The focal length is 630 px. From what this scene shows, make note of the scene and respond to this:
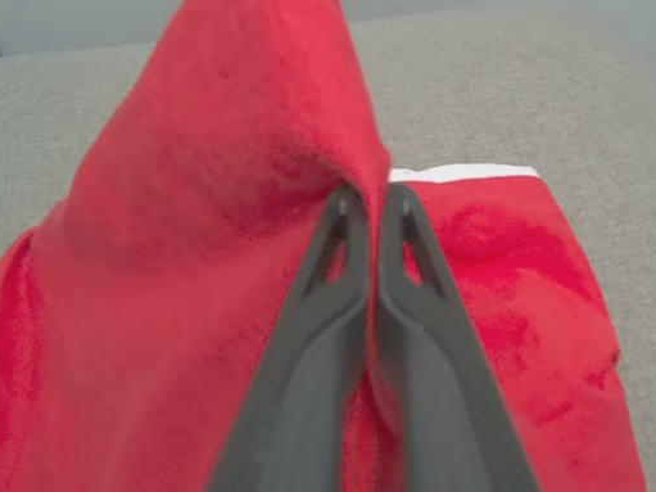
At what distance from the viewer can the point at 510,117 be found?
1.139 ft

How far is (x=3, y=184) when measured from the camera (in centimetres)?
31.2

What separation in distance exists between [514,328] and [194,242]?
137mm

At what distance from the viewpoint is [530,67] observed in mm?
380

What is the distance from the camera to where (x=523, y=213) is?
0.885 ft

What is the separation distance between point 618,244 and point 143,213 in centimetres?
24.0

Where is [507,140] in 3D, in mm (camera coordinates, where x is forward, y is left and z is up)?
(336, -98, 58)

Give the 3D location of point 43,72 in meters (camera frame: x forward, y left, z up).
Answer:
(0.378, 0.169, 0.104)

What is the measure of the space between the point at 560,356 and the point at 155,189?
154 mm

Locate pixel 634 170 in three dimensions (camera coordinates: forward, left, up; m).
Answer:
(0.329, -0.167, 0.041)

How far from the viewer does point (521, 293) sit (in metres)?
0.248

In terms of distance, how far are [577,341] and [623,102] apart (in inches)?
7.91

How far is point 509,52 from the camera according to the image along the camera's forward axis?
392 millimetres

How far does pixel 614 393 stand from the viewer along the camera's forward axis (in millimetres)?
224

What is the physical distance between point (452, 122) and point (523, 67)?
0.256 feet

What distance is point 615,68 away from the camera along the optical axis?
1.268 ft

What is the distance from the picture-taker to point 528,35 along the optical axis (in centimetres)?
40.7
